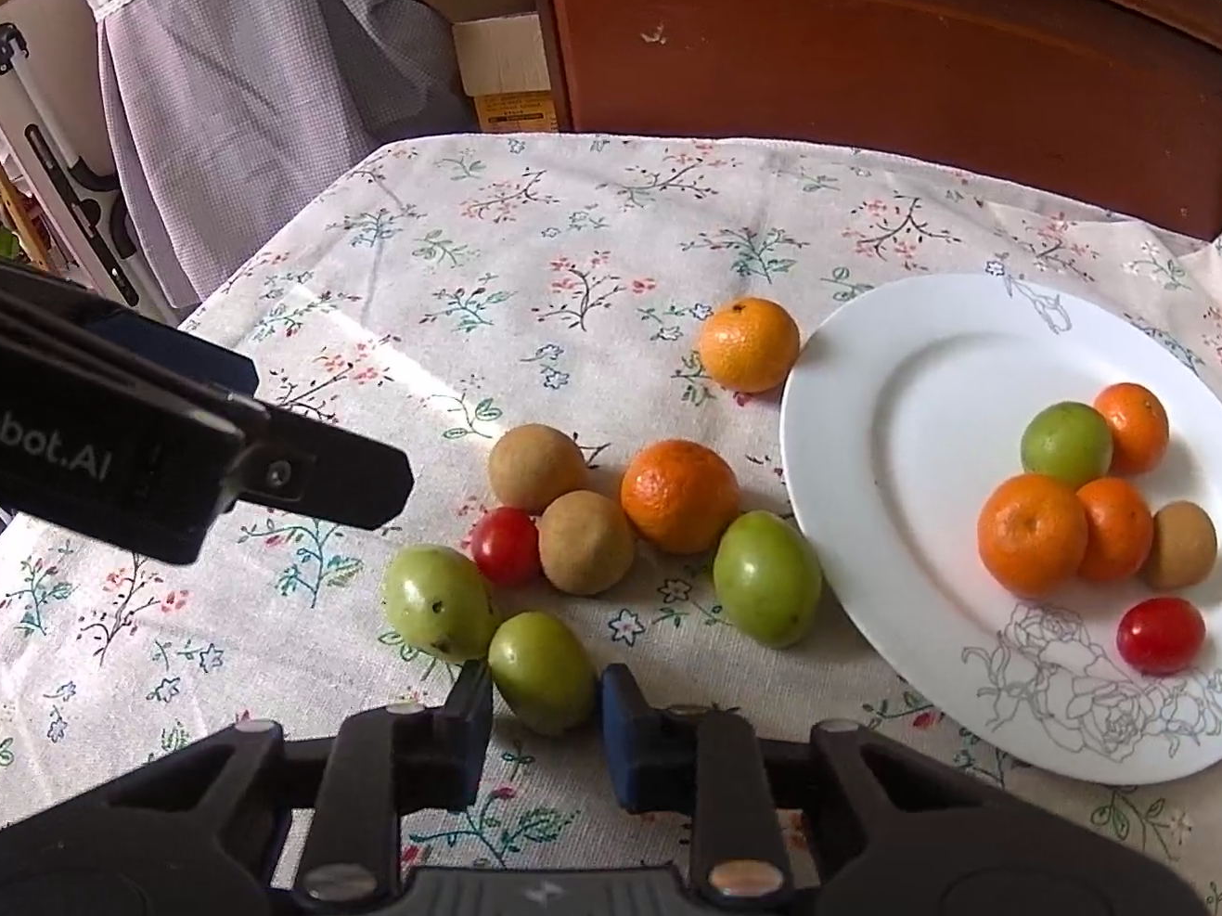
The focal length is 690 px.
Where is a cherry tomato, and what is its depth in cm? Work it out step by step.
Pixel: (508, 546)
Endpoints: (501, 506), (508, 587)
Span in the image = sqrt((508 - 501)^2 + (587 - 506)^2) = 81 px
Real span: about 2.3 cm
Distance = focal length * real span / span in the image = 690 * 2.3 / 81 = 19.6 cm
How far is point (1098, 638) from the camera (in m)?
0.146
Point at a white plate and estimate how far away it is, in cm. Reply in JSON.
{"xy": [904, 411], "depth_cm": 20.5}
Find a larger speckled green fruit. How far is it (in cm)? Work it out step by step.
Pixel: (434, 602)
Endpoints: (422, 650), (457, 552)
Span in the image = sqrt((457 - 422)^2 + (650 - 552)^2) = 104 px
Real span: about 2.7 cm
Distance = focal length * real span / span in the image = 690 * 2.7 / 104 = 17.9 cm
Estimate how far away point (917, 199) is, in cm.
27.3
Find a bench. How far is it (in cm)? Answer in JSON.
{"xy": [892, 40], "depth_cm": 25.4}
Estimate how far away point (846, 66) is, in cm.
27.9
